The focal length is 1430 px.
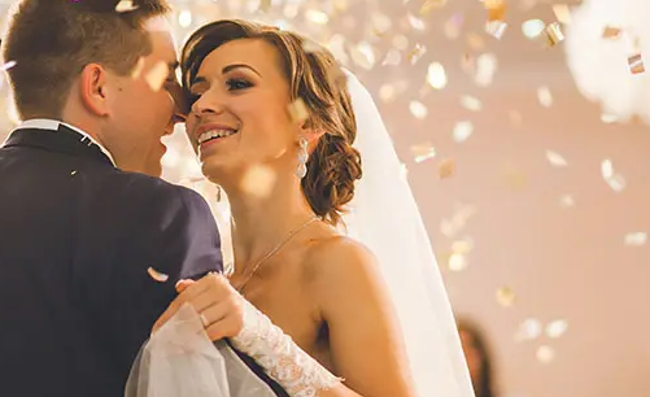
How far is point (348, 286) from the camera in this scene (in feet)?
8.12

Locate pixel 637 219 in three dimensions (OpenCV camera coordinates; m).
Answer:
(1.76, 0.12, 8.16)

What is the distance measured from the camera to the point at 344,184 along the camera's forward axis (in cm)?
289

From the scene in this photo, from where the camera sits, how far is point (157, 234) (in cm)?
196

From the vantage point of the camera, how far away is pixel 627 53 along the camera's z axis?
14.6 ft

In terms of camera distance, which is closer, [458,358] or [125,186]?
[125,186]

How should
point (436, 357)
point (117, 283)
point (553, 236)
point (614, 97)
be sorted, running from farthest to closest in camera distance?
point (553, 236)
point (614, 97)
point (436, 357)
point (117, 283)

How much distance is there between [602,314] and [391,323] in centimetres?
597

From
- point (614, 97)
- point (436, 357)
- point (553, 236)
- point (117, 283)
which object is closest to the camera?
point (117, 283)

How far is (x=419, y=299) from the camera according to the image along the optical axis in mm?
2934

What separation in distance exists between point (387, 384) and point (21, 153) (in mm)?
701

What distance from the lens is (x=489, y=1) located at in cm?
353

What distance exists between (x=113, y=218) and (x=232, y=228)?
80cm

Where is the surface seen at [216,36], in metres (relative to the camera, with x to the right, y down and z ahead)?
(-0.21, -0.31, 2.70)

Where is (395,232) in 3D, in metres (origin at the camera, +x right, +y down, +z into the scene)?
(0.14, 0.07, 2.98)

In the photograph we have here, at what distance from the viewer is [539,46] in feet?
25.2

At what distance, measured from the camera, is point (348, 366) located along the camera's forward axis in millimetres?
2374

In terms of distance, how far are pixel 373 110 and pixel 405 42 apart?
433 cm

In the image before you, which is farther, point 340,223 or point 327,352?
point 340,223

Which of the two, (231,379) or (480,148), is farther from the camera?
(480,148)

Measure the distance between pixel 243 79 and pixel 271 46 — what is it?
0.35 feet

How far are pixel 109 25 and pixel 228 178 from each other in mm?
477

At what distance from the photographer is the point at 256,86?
2.65m
